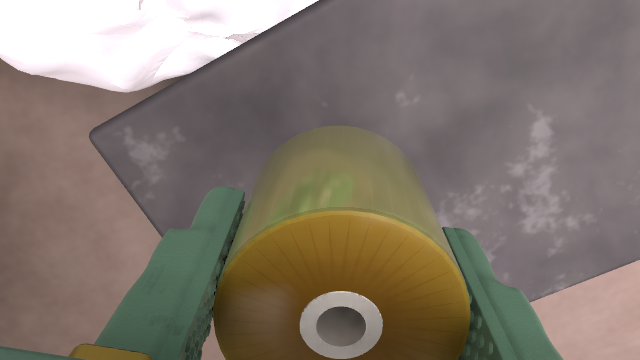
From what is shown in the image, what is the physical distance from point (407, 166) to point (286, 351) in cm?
6.5

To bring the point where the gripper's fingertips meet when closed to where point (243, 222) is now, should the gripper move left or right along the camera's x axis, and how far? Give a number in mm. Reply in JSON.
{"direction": "left", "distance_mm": 25}

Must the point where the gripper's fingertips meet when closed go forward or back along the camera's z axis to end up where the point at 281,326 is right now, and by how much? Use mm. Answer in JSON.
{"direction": "back", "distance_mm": 38}

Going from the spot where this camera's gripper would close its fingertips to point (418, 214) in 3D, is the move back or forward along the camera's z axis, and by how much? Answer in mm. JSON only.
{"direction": "back", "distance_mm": 40}

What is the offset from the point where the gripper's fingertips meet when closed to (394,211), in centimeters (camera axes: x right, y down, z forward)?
(1.0, -1.1, -4.6)

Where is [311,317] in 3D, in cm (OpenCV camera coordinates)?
(-0.2, 3.2, 11.2)

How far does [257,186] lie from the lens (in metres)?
0.143

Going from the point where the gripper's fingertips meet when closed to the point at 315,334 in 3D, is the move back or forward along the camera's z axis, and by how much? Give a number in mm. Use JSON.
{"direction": "back", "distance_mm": 38}

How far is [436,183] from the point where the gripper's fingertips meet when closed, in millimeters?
126

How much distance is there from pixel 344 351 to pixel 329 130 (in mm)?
68

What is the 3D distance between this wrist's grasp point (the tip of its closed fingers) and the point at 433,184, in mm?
126

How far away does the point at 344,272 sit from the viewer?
0.107m

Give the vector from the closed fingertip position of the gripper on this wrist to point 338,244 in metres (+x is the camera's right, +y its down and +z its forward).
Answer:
(-0.002, -0.004, -0.047)

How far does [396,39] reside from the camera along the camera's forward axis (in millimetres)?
235

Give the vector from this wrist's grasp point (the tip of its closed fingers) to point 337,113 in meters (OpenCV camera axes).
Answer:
(0.003, -0.051, 0.098)

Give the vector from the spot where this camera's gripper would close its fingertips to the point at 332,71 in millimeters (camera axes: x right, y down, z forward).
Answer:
(0, -71, 90)

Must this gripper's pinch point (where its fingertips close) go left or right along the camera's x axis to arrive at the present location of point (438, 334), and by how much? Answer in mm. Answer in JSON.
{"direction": "right", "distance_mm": 22}

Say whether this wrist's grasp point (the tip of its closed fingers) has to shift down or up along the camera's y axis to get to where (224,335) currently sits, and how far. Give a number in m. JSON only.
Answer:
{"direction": "down", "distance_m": 0.019}

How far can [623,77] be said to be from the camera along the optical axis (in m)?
0.239

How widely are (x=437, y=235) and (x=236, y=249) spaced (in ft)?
0.148
